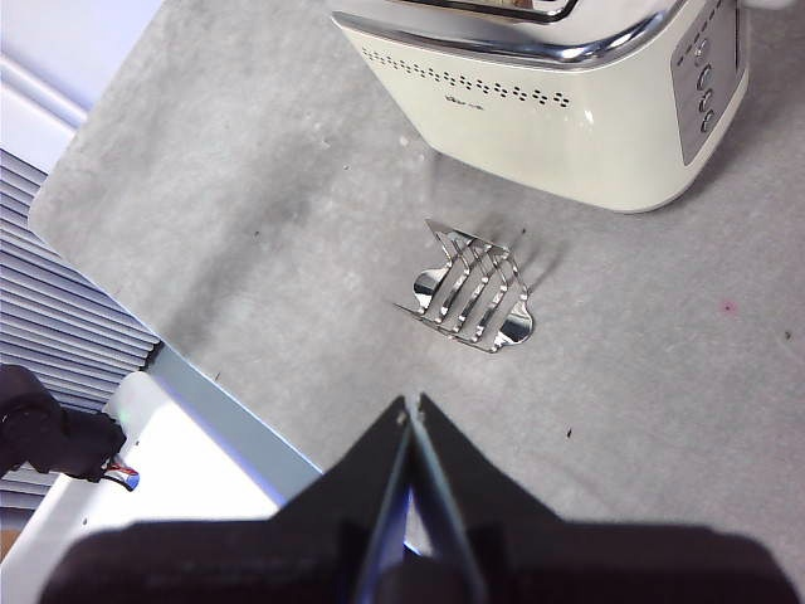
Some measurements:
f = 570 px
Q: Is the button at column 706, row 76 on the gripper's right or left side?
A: right
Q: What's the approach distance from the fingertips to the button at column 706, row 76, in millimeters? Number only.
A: 242
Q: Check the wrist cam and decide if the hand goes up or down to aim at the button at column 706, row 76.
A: up
